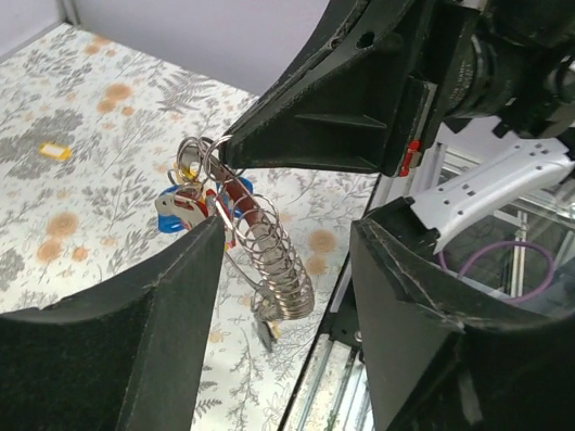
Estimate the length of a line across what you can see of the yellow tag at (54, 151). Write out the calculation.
True size ≈ 5.2 cm
Endpoints: (38, 147), (70, 155)
Size in pixels = sqrt((70 - 38)^2 + (155 - 147)^2) = 33 px
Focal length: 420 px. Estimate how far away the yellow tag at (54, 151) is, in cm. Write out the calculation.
Distance = focal length * true size / size in pixels = 420 * 5.2 / 33 = 66.2 cm
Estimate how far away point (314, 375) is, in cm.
48.6
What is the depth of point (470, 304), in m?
0.075
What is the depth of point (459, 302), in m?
0.077
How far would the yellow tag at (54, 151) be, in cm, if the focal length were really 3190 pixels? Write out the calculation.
Distance = focal length * true size / size in pixels = 3190 * 5.2 / 33 = 502.7 cm
